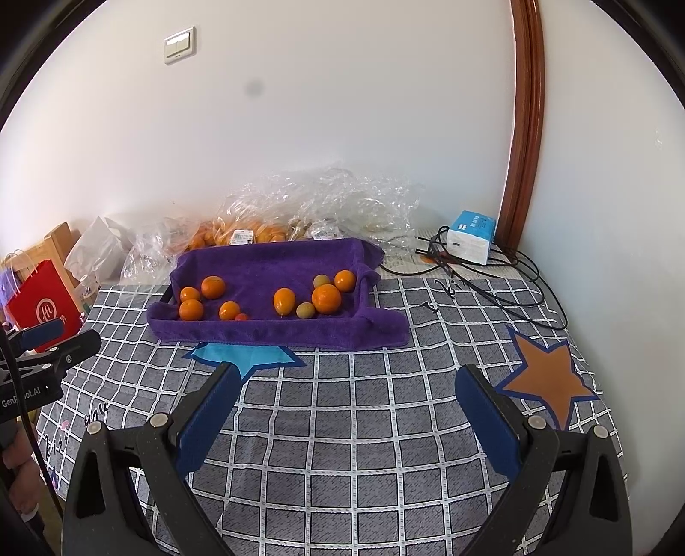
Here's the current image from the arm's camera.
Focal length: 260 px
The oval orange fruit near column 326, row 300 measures 1.6 inches across.
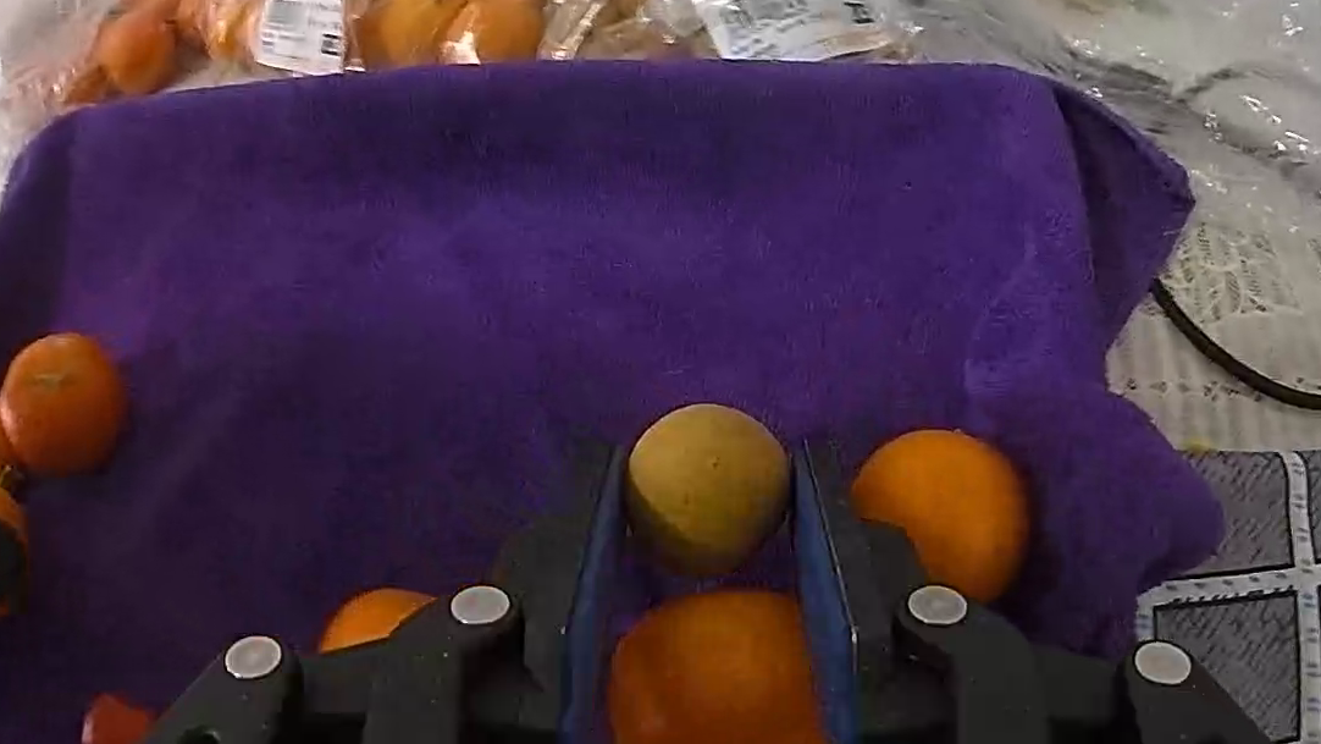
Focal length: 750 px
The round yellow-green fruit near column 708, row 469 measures 1.0 inches across.
